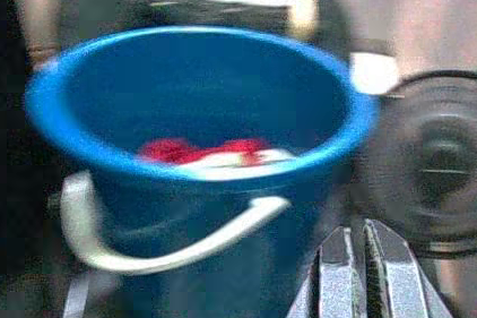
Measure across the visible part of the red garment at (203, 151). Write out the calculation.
True size ≈ 14.8 cm
Opposite edges: (139, 151), (257, 151)
Apparent size = 257 − 139 = 118 px
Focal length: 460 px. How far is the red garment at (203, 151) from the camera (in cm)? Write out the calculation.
Depth = focal length × true size / apparent size = 460 × 14.8 / 118 = 57.7 cm
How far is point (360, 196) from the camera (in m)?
0.789
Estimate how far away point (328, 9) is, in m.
0.654
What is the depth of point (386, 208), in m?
0.789
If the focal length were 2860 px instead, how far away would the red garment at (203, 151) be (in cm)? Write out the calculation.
Depth = focal length × true size / apparent size = 2860 × 14.8 / 118 = 358.7 cm
